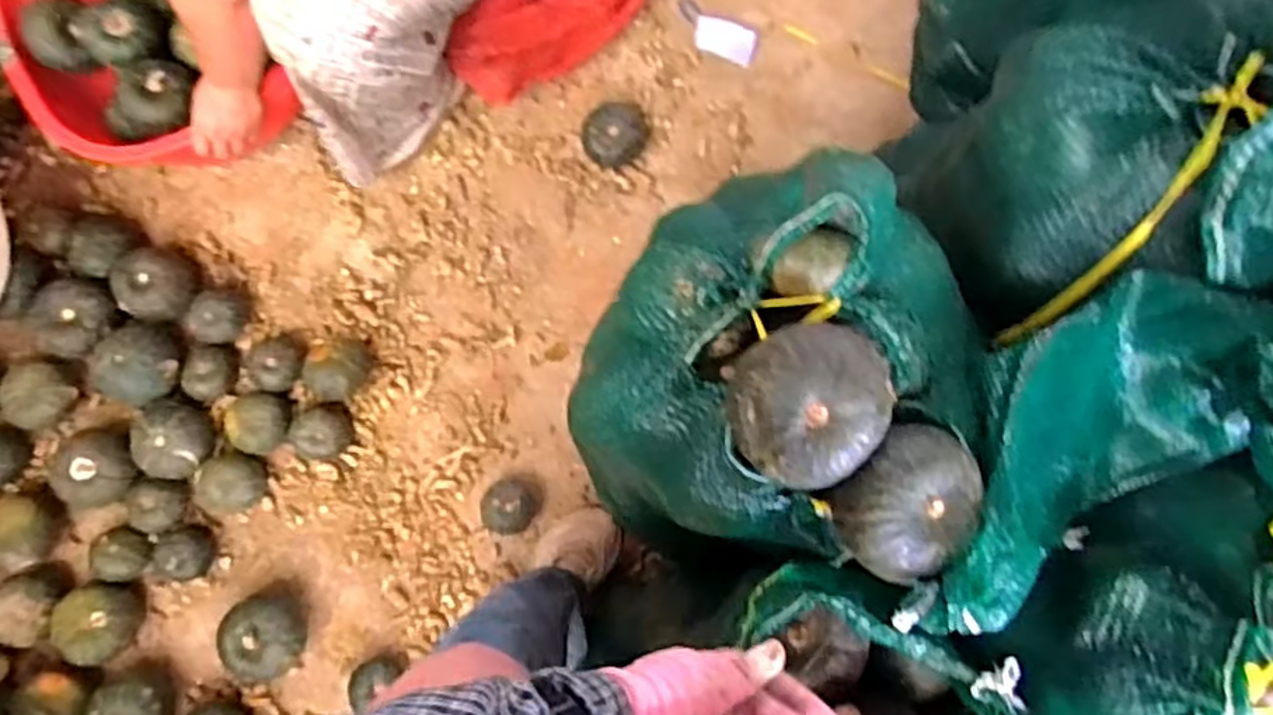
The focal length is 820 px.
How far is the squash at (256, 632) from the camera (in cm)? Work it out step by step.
Edge pixels: (260, 593), (260, 684)
Real size: about 12.8 cm
Apparent size = 684 - 593 = 91 px
Distance = focal length * real size / apparent size = 820 * 12.8 / 91 = 115.3 cm
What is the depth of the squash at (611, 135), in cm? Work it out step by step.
Edge pixels: (580, 135), (650, 135)
Real size: about 10.5 cm
Apparent size = 650 - 580 = 70 px
Distance = focal length * real size / apparent size = 820 * 10.5 / 70 = 123.0 cm
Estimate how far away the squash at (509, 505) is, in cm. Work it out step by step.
Edge pixels: (509, 475), (509, 535)
Real size: about 8.8 cm
Apparent size = 535 - 475 = 60 px
Distance = focal length * real size / apparent size = 820 * 8.8 / 60 = 120.3 cm
